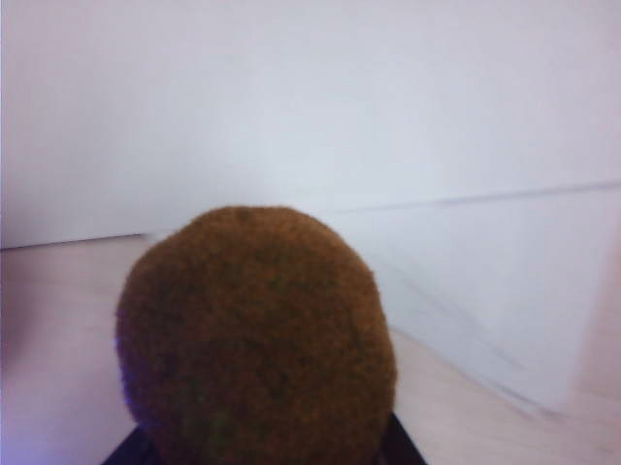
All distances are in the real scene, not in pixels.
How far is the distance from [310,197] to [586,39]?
0.465 ft

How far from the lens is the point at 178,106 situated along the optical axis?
0.560 feet

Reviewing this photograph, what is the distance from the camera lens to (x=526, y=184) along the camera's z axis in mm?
175

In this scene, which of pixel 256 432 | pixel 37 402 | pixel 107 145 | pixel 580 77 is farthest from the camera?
pixel 580 77

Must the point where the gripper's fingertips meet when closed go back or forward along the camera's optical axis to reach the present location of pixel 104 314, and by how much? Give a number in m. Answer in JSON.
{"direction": "forward", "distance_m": 0.057}

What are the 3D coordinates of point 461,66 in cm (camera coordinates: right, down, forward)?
(6.0, -6.9, 18.4)

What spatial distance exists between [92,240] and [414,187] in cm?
12.0

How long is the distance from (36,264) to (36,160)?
0.127 feet

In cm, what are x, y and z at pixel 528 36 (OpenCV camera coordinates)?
(9.1, -8.4, 19.0)

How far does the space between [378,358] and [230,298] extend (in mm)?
29

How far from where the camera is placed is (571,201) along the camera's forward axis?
17.5 cm

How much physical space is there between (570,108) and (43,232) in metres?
0.210

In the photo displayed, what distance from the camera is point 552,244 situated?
0.170 metres

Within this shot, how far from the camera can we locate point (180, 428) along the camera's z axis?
0.231ft

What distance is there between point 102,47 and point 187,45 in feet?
0.107

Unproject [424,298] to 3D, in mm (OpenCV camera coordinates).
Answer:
(40, 25, 162)

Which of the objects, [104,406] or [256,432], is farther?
[104,406]

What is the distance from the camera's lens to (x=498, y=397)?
156 mm

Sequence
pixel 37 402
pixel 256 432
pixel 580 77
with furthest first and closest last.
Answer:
1. pixel 580 77
2. pixel 37 402
3. pixel 256 432

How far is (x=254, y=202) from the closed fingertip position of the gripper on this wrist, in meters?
0.085

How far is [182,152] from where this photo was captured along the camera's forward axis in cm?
16.7

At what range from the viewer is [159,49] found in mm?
175

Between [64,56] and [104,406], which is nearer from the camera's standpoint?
[104,406]

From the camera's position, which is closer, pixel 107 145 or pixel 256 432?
pixel 256 432

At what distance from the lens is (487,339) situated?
0.526 ft

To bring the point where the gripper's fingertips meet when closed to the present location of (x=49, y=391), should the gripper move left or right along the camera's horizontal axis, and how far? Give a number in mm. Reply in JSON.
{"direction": "left", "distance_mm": 79}

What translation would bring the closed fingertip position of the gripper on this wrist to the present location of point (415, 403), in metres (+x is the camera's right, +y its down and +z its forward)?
(0.044, 0.023, 0.058)
